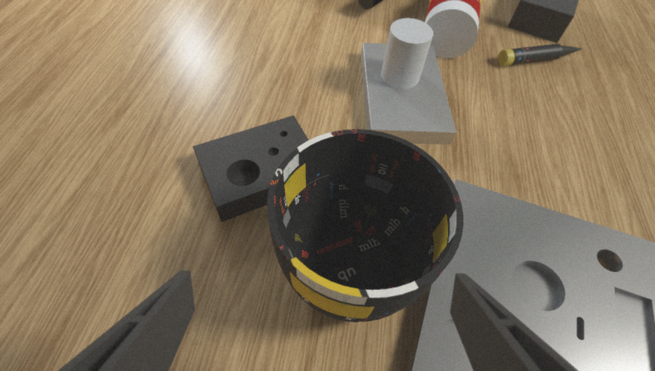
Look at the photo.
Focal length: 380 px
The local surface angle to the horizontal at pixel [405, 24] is 0°.
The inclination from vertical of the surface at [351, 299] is 0°.
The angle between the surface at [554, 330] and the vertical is 90°.
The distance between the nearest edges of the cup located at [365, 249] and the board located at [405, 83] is 70 mm.
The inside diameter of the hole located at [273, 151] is 8 mm.
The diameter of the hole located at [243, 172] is 22 mm.
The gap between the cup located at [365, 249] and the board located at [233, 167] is 27 mm.
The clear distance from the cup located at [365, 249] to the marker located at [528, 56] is 215 mm.
